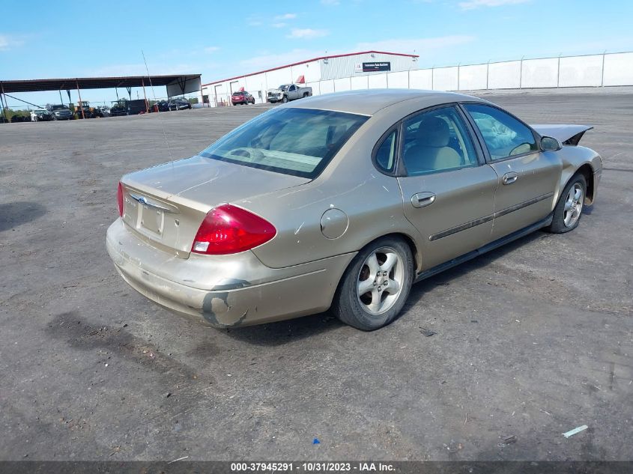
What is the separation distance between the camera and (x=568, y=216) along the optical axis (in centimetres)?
562

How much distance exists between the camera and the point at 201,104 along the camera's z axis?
5969cm

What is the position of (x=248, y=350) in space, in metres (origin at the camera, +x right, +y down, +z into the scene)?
(-0.45, 0.75, 3.49)

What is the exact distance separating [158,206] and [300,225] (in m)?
0.94

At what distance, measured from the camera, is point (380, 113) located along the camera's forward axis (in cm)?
381

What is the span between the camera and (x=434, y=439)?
2586 mm

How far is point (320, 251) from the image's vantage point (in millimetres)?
3189

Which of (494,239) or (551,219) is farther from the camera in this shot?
(551,219)

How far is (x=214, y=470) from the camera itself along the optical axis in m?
2.44

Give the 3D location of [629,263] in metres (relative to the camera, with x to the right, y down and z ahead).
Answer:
(2.81, 0.24, 4.76)

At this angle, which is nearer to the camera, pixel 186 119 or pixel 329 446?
pixel 329 446

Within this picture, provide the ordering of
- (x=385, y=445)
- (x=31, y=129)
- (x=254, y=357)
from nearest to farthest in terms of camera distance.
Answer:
(x=385, y=445)
(x=254, y=357)
(x=31, y=129)

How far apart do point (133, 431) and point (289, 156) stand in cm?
198

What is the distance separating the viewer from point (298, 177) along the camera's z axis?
132 inches

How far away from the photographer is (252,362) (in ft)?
11.0

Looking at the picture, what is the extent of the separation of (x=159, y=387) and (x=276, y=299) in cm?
85

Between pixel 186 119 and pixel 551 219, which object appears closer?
pixel 551 219

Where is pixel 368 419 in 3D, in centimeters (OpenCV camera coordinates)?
(27, 95, 274)

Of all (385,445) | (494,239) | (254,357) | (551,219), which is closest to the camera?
(385,445)

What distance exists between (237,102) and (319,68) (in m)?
16.9

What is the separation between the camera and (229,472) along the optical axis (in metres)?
2.44

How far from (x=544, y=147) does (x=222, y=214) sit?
3464mm

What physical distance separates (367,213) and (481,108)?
6.21 ft
